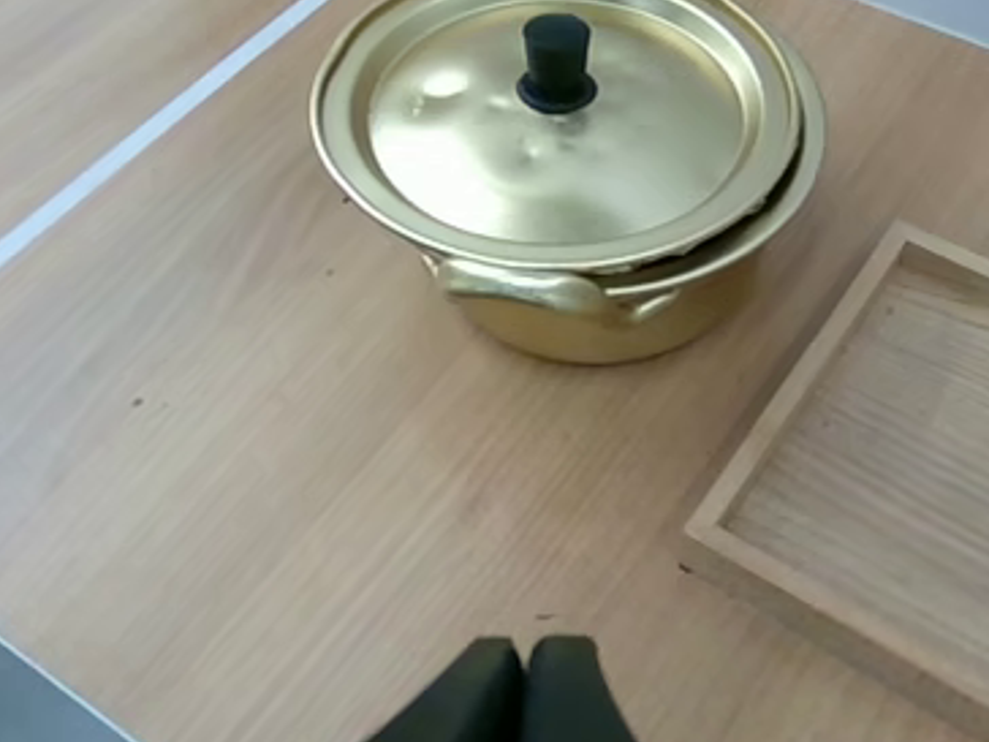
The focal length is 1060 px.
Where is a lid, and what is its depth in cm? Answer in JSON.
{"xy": [582, 112], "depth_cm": 36.4}
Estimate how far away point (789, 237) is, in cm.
43.8
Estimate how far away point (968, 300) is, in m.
0.41
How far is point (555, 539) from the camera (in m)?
0.36
